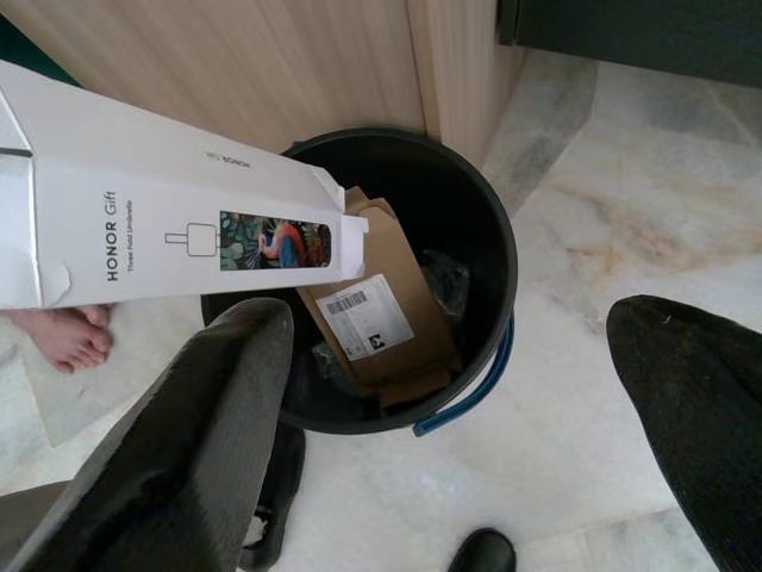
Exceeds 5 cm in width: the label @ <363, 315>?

yes

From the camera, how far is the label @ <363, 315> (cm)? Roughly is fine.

57 cm

